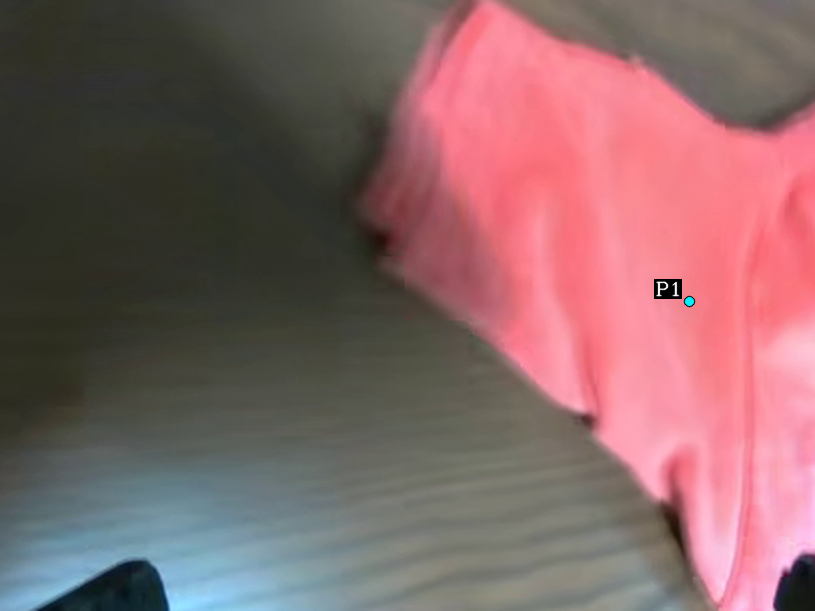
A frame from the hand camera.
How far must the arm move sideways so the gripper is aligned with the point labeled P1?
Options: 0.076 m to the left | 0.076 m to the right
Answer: 0.076 m to the right
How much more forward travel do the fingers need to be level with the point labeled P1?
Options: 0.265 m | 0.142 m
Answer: 0.142 m
